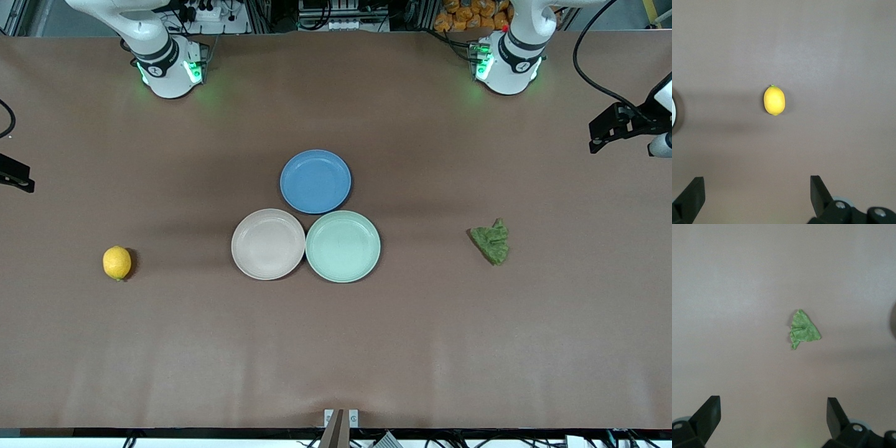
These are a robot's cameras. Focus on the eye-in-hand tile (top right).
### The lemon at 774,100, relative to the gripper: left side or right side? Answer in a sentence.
The side of the gripper that the lemon at 774,100 is on is the right.

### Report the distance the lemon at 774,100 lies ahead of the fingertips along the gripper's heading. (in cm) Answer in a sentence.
The approach-axis offset between the TCP and the lemon at 774,100 is 36.3 centimeters.

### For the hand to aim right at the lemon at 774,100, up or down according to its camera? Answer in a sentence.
In my own camera frame, to point at the lemon at 774,100 I have to go up.

